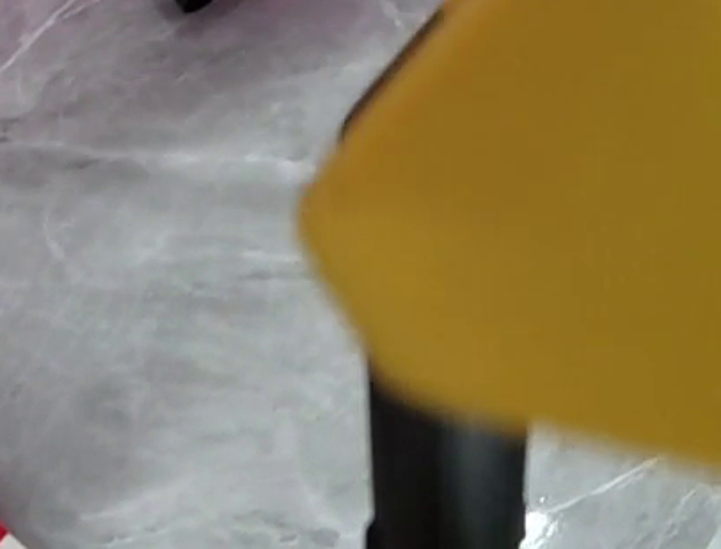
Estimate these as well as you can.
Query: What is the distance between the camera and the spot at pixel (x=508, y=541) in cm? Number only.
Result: 6.4
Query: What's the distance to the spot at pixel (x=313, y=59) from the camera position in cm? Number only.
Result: 25.0
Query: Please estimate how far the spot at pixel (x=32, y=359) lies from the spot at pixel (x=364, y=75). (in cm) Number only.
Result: 14.4
